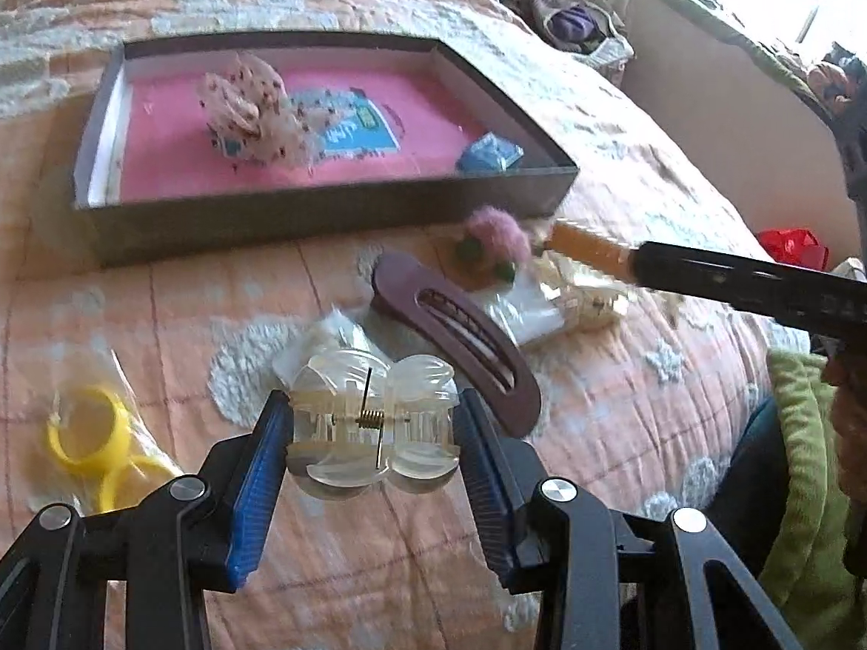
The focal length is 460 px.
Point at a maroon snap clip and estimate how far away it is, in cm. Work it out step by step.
Position in the image: (460, 333)
Edge pixels: (377, 259), (538, 417)
Span in the image = sqrt((538 - 377)^2 + (417 - 259)^2) = 226 px
Physical span ≈ 10.8 cm
Depth = focal length * physical span / span in the image = 460 * 10.8 / 226 = 22.0 cm
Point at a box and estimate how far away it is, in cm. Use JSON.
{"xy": [327, 207], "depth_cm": 22.5}
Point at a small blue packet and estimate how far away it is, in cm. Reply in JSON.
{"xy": [490, 155], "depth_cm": 28.3}
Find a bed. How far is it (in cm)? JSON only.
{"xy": [1, 303], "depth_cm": 17.2}
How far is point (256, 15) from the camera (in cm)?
47.1
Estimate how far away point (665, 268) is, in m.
0.151
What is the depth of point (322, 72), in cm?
37.2
